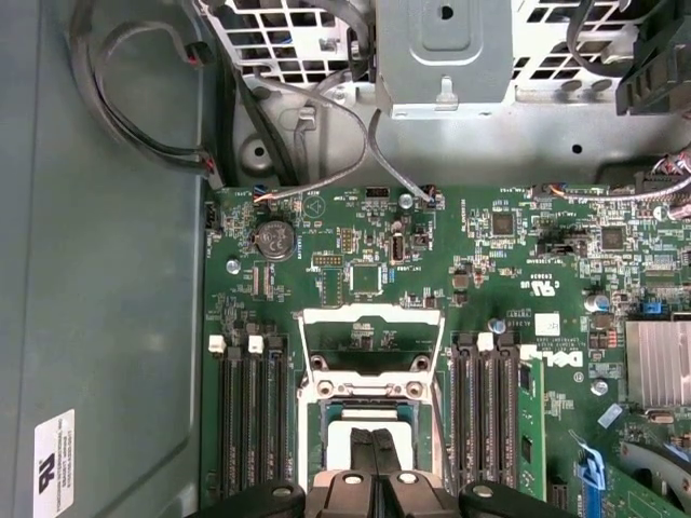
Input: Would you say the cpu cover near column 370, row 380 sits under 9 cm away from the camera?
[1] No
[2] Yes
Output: 1
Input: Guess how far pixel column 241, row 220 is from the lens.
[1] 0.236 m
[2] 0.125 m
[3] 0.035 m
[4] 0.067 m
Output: 1
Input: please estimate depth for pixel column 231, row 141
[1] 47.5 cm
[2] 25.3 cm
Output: 2
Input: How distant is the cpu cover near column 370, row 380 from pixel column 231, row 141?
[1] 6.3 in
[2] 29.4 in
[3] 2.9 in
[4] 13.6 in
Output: 1
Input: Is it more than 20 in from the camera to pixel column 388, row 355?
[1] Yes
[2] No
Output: 2
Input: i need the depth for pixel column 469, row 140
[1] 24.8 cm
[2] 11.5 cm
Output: 1
